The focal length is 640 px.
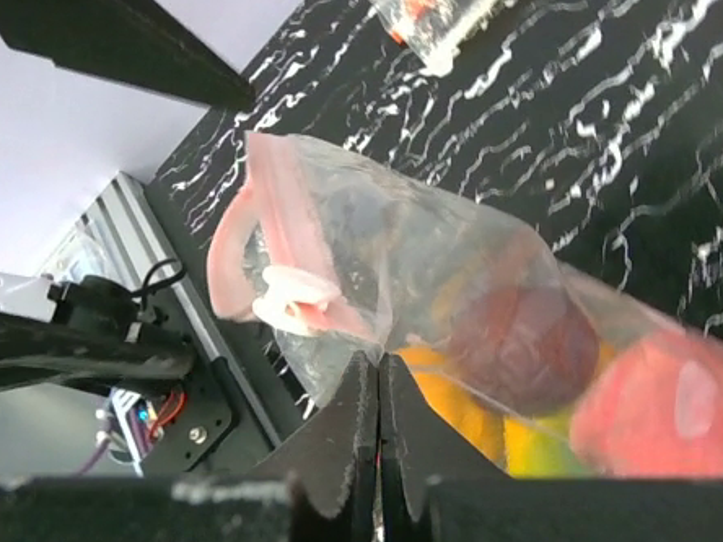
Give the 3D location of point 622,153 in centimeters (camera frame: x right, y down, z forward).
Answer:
(18.2, -8.1, 43.6)

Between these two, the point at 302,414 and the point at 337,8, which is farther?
the point at 337,8

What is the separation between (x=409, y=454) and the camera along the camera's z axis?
0.282 feet

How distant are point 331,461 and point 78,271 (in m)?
0.754

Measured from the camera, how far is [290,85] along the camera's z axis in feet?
2.214

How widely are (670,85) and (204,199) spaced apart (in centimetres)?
45.7

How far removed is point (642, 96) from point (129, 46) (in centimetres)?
37.7

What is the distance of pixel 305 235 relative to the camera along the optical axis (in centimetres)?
14.6

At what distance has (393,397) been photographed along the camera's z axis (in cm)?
11.2

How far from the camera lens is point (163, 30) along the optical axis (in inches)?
6.86

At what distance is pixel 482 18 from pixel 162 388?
0.431 m

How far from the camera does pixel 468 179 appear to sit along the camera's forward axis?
1.643 feet

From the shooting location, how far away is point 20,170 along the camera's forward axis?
2.415 ft

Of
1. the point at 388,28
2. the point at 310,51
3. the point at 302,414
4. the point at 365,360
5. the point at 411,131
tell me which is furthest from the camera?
the point at 310,51

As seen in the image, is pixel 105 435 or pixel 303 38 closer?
pixel 105 435

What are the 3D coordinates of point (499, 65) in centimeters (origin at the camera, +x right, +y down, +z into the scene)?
(11.4, -17.0, 52.7)

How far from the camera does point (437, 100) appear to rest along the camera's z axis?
21.72 inches

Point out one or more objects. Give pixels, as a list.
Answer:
- pink zipper (285, 220)
- bag (396, 253)
- dark red fruit (518, 344)
